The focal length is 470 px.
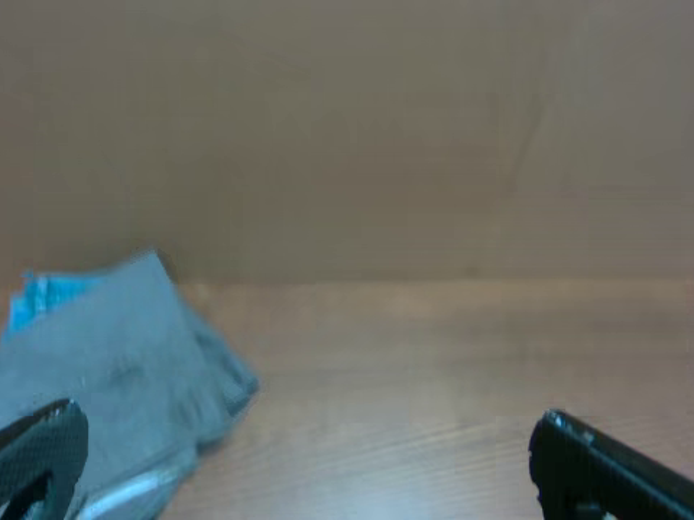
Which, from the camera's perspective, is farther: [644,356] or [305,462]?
[644,356]

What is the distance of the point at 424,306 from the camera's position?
74.0cm

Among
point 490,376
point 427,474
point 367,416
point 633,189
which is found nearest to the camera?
point 427,474

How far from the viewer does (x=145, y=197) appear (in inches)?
23.47

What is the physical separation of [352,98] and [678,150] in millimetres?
470

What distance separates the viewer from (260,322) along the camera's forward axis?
2.232 feet

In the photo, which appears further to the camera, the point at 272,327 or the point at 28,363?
the point at 272,327

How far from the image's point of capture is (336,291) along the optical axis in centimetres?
74.4

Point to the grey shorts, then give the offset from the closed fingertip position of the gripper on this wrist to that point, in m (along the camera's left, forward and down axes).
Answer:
(96, 377), offset (0.268, 0.400, 0.096)

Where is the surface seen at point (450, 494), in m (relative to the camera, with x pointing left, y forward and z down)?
(-0.115, 0.531, 0.263)

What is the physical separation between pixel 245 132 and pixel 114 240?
0.26 m

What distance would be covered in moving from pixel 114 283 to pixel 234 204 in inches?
7.22

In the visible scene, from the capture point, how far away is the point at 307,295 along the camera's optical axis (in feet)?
2.39

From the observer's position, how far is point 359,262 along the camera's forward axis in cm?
73.8

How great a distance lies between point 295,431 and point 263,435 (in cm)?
3.8

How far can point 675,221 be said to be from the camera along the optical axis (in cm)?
77.5

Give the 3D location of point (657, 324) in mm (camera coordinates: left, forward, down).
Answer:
(-485, 768, 101)

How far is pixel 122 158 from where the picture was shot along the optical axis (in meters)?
0.55
